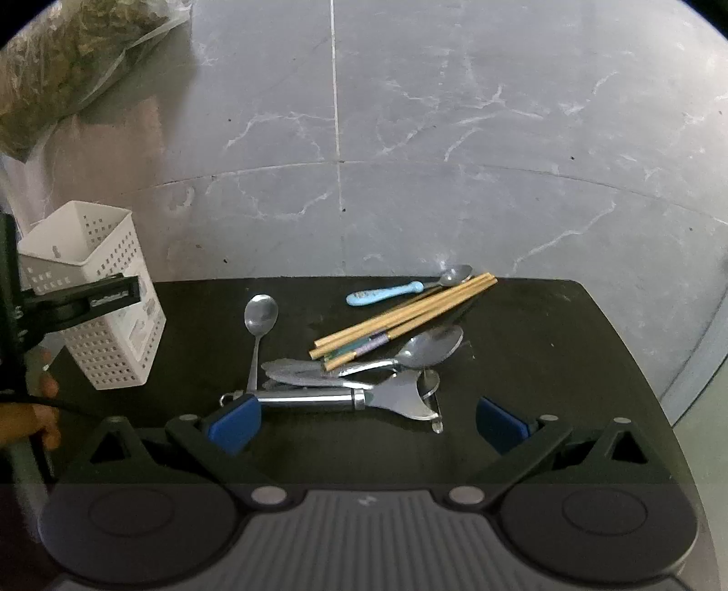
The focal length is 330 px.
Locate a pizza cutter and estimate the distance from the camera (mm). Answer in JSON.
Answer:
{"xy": [346, 400], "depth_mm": 256}

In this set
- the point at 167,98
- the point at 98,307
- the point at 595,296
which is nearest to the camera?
the point at 98,307

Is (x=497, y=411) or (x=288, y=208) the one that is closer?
(x=497, y=411)

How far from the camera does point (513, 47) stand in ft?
0.77

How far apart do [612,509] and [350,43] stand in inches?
14.41

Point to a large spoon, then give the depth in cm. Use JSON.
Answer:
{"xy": [422, 350], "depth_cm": 28.4}

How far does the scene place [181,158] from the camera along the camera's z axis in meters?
0.32

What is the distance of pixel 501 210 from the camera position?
1.164 ft

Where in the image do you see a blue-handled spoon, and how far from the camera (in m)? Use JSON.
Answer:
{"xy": [387, 292], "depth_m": 0.372}

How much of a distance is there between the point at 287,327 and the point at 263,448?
0.14 m

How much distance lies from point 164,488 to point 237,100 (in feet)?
1.18

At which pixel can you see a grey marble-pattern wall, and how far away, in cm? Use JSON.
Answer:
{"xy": [455, 135], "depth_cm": 30.5}

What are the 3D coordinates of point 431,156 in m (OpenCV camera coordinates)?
(0.066, -0.164, 0.322)

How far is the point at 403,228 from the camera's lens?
0.38 meters

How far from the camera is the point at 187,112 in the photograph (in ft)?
0.94

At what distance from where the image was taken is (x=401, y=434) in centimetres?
24.4

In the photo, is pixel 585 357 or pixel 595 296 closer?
pixel 585 357

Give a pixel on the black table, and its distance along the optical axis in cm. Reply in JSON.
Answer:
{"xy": [569, 364], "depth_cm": 28.9}

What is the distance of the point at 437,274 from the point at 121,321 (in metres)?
0.35

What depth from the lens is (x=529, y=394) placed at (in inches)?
10.48

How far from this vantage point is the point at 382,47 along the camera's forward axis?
25.1 centimetres

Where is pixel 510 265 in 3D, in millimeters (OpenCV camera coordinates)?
(179, -60, 398)
